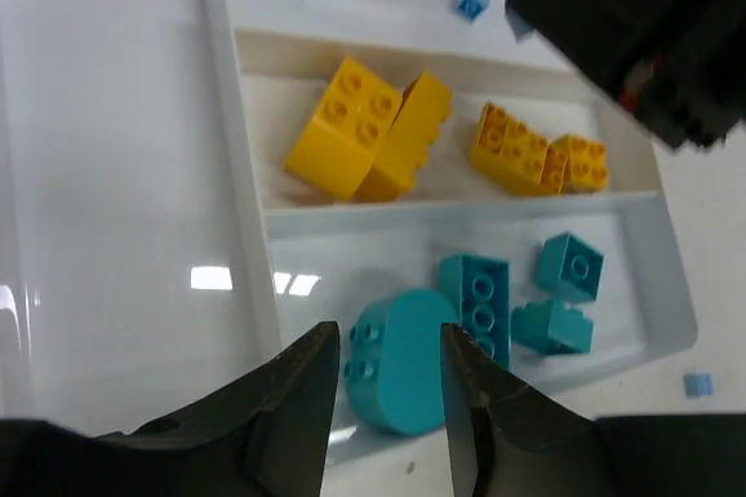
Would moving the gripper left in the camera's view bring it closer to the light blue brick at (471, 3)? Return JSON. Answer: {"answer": "no"}
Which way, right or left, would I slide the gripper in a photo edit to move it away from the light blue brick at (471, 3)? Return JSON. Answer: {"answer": "left"}
